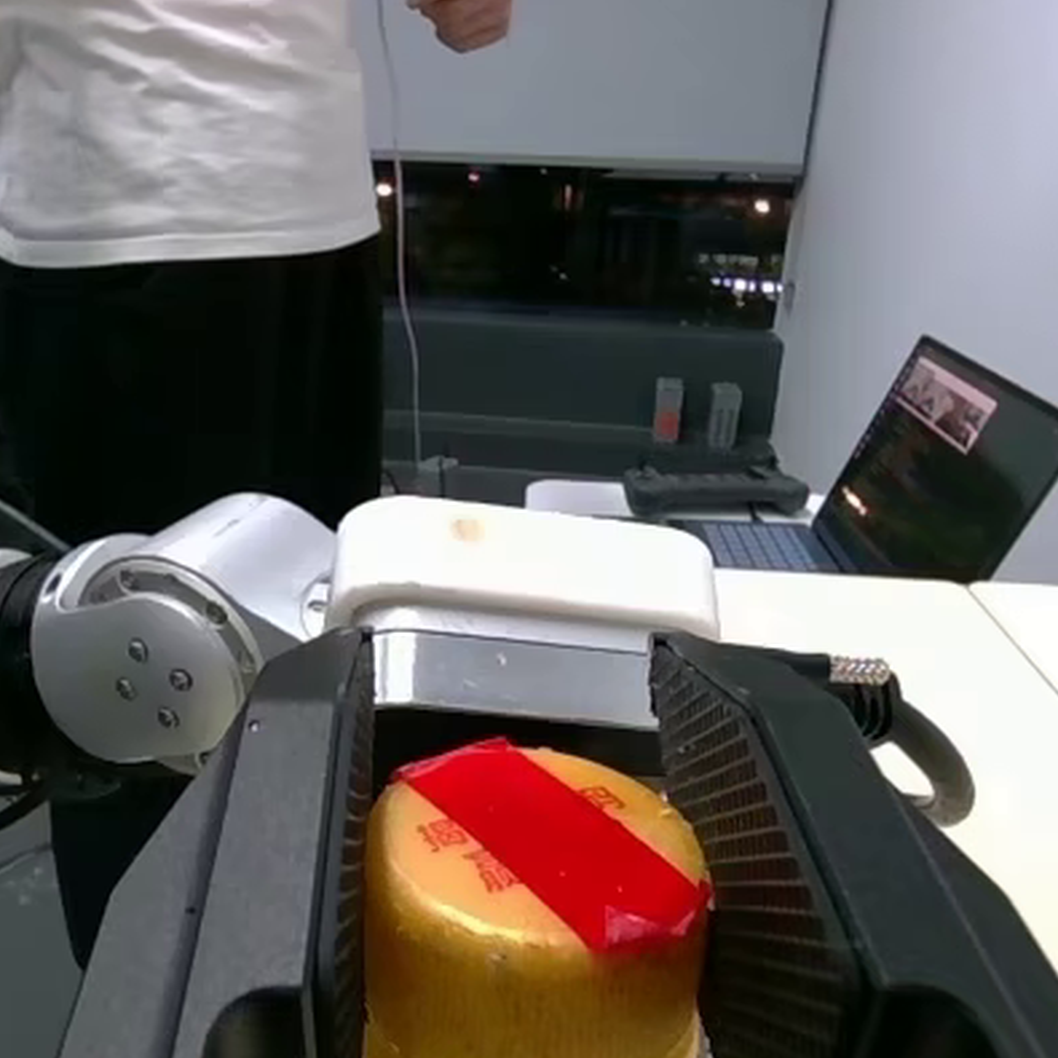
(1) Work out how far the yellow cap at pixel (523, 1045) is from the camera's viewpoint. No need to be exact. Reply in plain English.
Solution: It's 8 centimeters away.
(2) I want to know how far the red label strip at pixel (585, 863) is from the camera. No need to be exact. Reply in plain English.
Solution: Approximately 8 centimeters.
